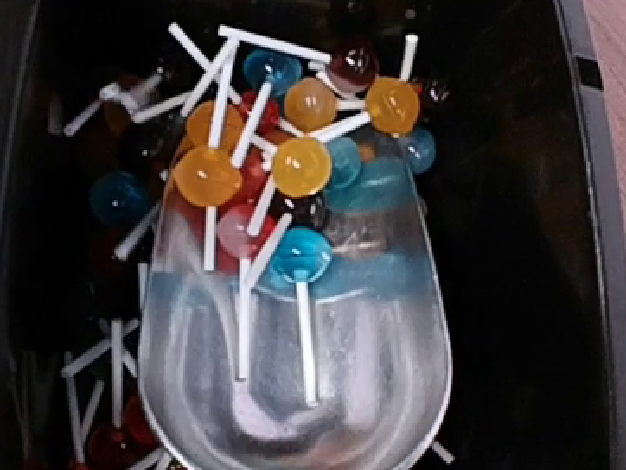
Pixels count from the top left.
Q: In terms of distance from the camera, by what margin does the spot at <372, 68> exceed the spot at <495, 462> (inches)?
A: 0.9
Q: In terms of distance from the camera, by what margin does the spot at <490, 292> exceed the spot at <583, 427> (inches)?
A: 1.4
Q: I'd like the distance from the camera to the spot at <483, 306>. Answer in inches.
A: 5.4
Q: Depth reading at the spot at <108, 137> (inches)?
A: 5.4
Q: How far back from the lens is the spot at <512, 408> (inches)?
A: 4.8
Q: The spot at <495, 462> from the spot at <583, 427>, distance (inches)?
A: 1.2
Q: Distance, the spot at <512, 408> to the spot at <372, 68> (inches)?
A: 3.5
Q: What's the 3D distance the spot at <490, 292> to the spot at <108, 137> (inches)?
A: 4.0
